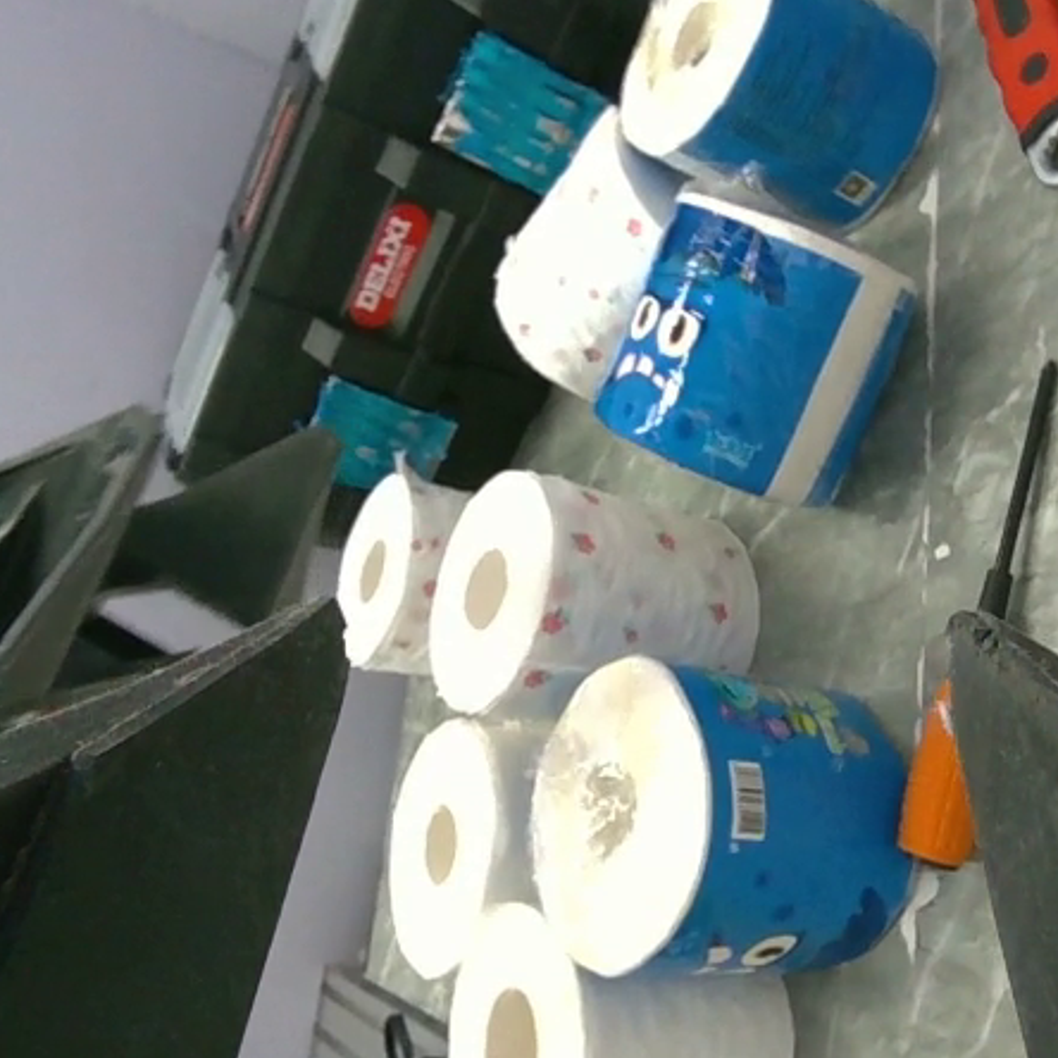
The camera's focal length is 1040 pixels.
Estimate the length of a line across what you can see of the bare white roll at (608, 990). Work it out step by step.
Actual span ≈ 13.4 cm
Endpoints: (456, 990), (785, 990)
Apparent span = 785 - 456 = 329 px
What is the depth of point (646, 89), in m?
0.48
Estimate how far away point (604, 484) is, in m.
0.63
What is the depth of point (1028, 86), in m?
0.41
